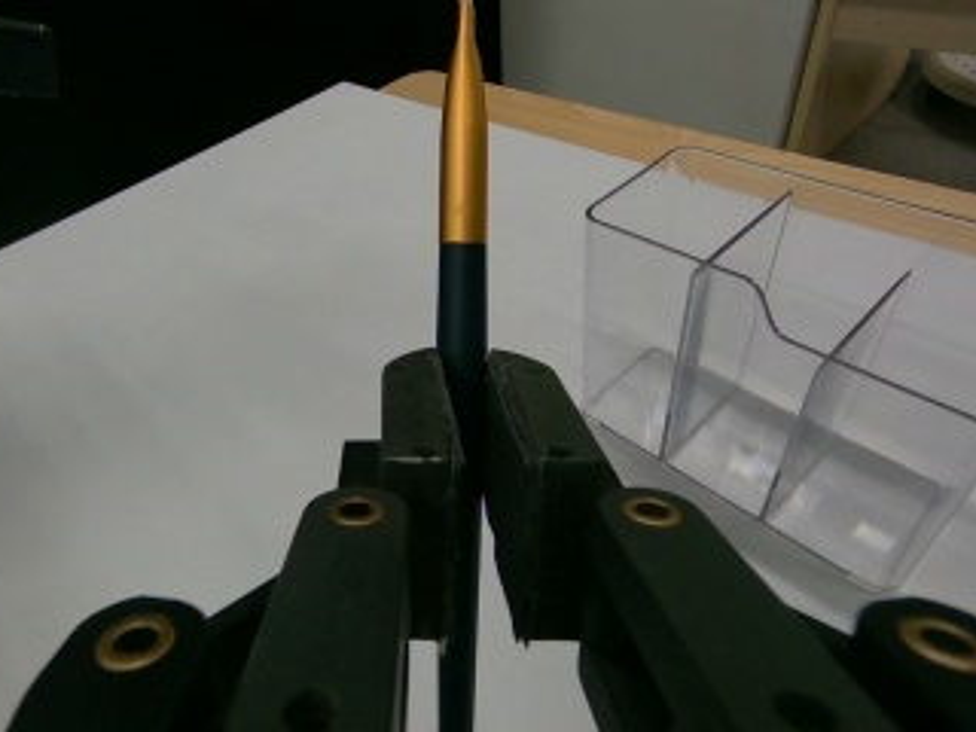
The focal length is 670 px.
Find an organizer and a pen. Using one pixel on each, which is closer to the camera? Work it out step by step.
Organizer: pixel (767, 388), depth ~ 20.2 cm
Pen: pixel (462, 266), depth ~ 8.6 cm
Depths: 8.6 < 20.2
Answer: pen
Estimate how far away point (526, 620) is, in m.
0.077
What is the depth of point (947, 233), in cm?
19.6
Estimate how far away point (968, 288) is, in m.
0.196
